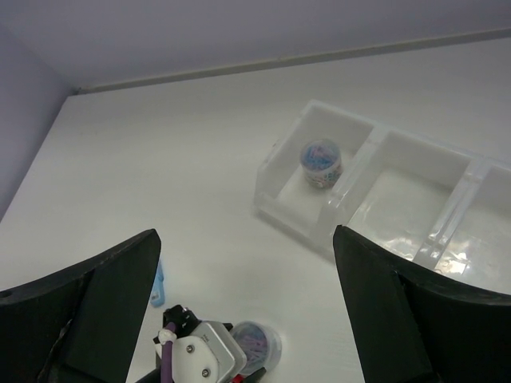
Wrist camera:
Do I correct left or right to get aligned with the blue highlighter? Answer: left
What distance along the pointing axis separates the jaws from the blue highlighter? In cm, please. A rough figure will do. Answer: 11
